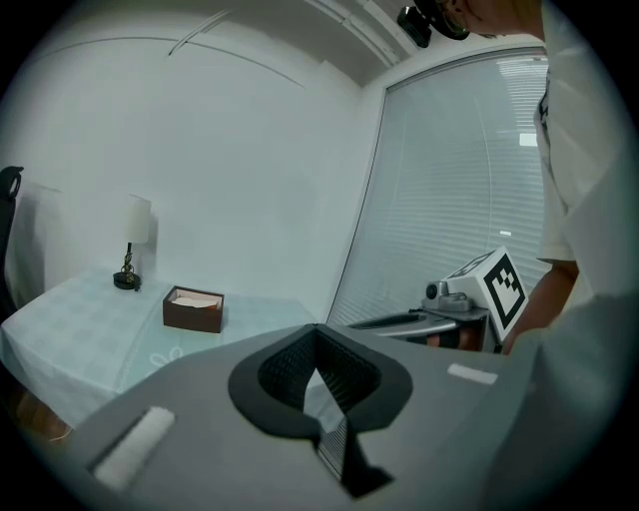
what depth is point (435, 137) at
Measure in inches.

Point (435, 137) sits about 18.5 inches away.

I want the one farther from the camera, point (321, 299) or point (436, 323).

Looks like point (321, 299).

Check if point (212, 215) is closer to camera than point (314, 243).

Yes.

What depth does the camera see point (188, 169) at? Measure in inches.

Roughly 20.6 inches from the viewpoint.

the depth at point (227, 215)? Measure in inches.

Somewhere near 26.7 inches.

